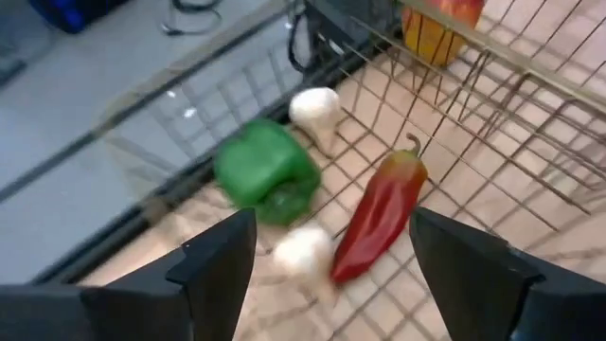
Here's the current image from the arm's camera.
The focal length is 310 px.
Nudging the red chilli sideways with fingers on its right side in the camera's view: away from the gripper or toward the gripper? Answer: toward the gripper
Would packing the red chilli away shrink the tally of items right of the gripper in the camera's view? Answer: yes
